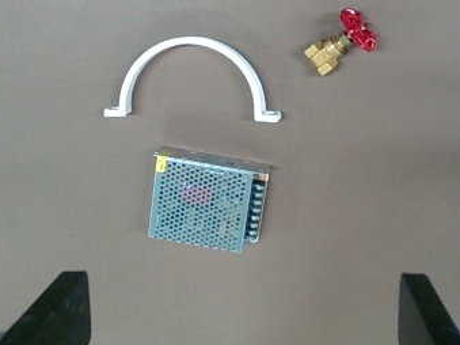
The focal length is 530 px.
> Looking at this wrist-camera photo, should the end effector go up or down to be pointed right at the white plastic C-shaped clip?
Judging by the wrist camera, the tool tip reaches alignment with the white plastic C-shaped clip by moving up.
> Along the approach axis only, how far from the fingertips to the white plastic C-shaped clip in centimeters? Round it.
Depth-wise, along the approach, the white plastic C-shaped clip lies in front of the fingers by 42 cm.
